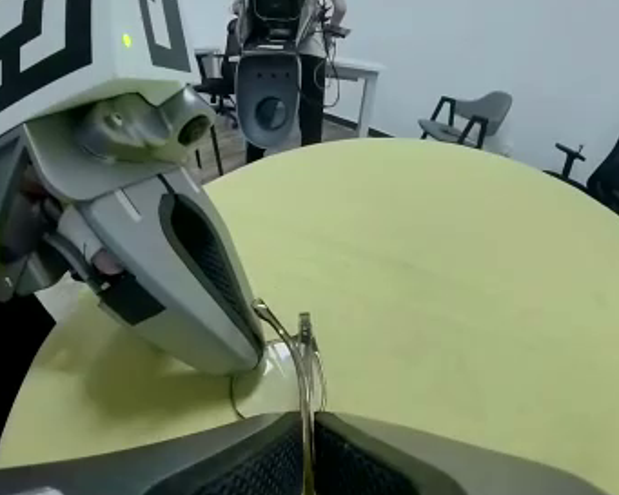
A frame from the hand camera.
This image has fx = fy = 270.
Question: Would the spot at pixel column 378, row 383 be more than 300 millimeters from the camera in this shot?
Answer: No

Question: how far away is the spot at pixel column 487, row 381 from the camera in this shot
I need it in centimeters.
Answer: About 14.7 centimeters

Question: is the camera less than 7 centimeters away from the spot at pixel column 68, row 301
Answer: No

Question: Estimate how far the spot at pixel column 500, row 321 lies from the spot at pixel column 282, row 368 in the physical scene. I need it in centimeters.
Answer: About 17.2 centimeters

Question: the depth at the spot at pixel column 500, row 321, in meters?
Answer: About 0.185 meters

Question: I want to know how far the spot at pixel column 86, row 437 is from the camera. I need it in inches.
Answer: About 4.1 inches

